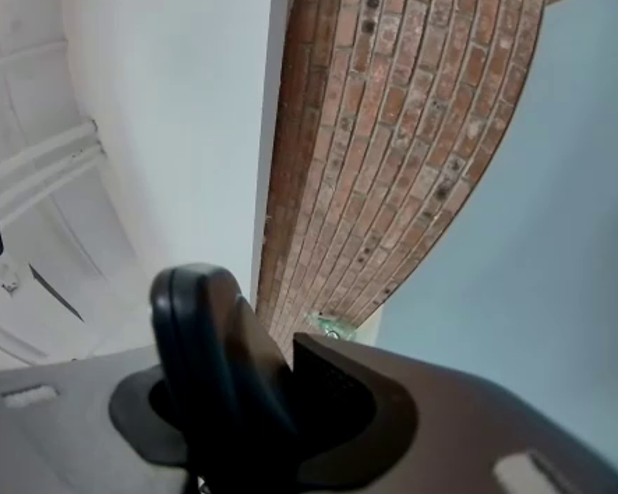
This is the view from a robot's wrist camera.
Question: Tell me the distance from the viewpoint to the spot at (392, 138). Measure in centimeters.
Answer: 57.1

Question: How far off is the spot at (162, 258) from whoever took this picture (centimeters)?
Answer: 153.3

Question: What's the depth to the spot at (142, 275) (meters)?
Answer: 2.160

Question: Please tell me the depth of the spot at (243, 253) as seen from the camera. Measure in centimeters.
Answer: 97.1

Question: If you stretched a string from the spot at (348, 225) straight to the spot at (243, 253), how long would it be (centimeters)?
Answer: 49.8

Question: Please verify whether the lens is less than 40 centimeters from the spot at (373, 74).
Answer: Nope

